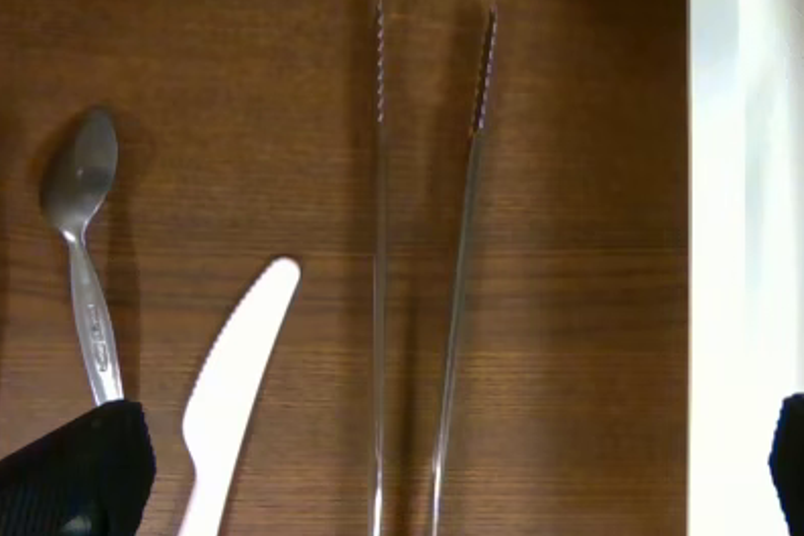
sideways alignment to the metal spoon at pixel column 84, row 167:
13.6 cm to the left
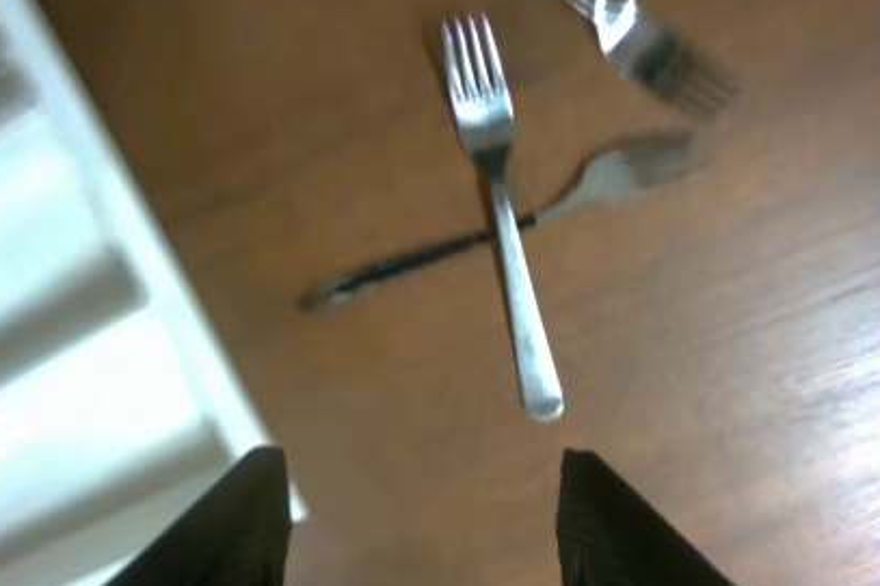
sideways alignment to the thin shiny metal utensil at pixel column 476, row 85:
2.6 cm to the right
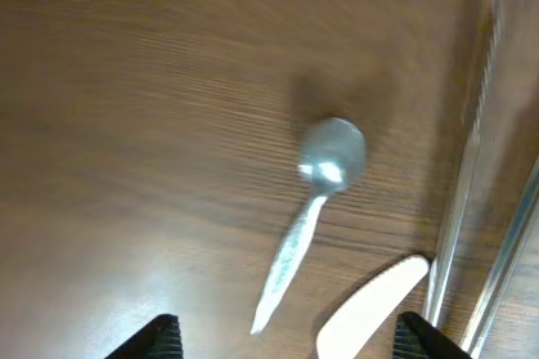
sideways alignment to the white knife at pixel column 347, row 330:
3.1 cm to the right
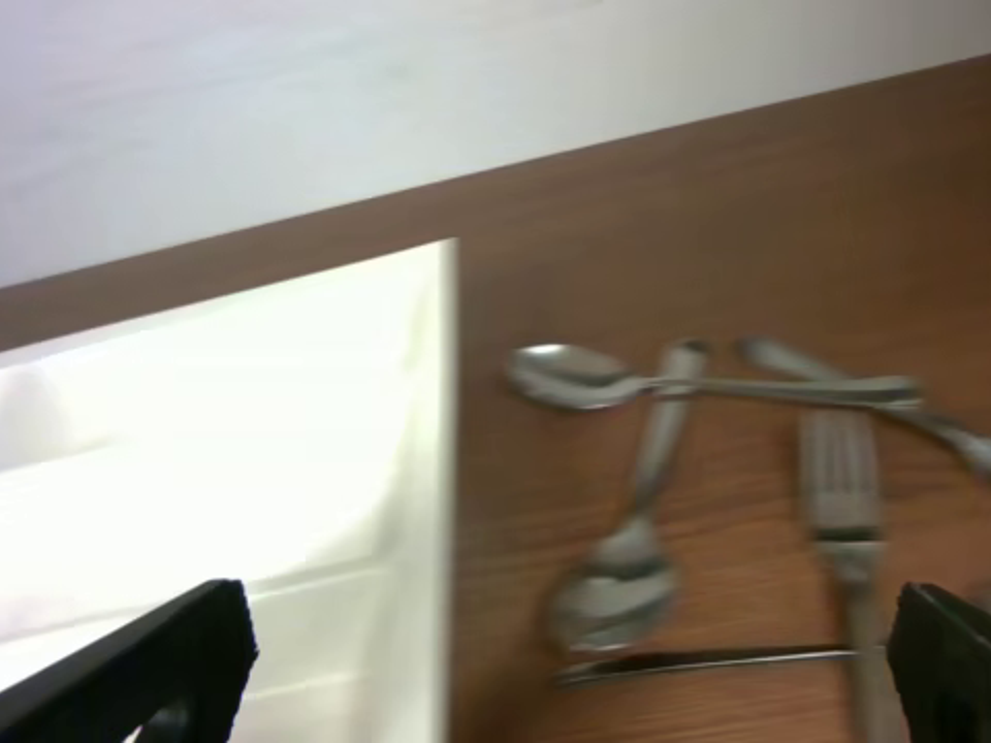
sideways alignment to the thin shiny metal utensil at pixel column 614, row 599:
1.9 cm to the right
